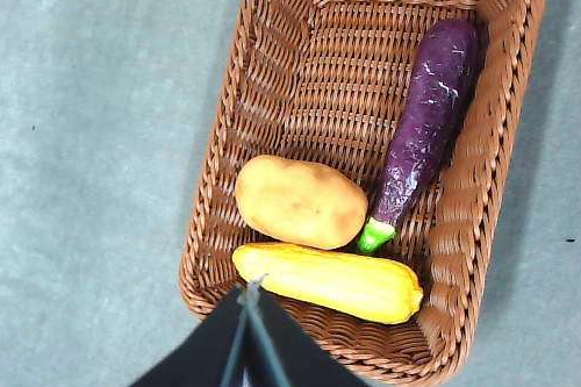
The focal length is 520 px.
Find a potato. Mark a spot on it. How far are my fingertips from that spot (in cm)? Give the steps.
Where the fingertips would meet: at (253, 297), depth ≈ 13.4 cm
Potato: at (300, 201), depth ≈ 33.8 cm
Forward = object depth - fingertip depth = 33.8 - 13.4 = 20.4 cm
Right of the fingertips ≈ 3.0 cm
Down from the fingertips ≈ -2.2 cm
Total distance = sqrt(forward^2 + right^2 + down^2) = sqrt(20.4^2 + 3.0^2 + (-2.2)^2) = 20.7 cm
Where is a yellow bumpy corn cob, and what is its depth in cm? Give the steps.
Position in the image: (329, 280)
Opposite edges: (233, 258), (420, 299)
Span in the image = sqrt((420 - 233)^2 + (299 - 258)^2) = 191 px
Real span ≈ 13.0 cm
Distance from the camera = focal length * real span / span in the image = 520 * 13.0 / 191 = 35.4 cm
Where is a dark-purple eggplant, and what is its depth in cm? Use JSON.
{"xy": [428, 130], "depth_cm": 34.0}
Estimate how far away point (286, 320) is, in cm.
10.7
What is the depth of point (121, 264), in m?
0.456
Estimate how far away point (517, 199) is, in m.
0.362
